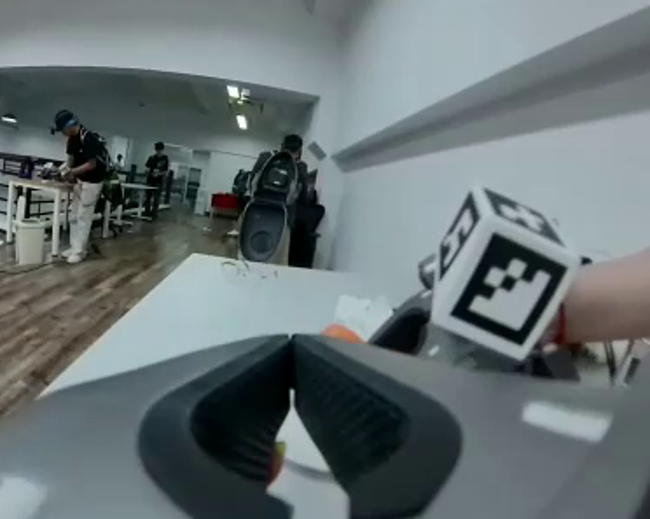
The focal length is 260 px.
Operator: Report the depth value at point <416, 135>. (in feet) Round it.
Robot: About 4 feet.
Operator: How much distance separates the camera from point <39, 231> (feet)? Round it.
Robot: About 5 feet.
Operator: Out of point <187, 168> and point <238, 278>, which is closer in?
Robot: Point <238, 278>.
